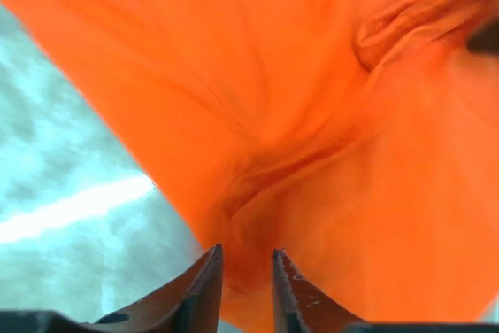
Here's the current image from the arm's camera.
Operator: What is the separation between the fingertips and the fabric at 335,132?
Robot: 11.1 centimeters
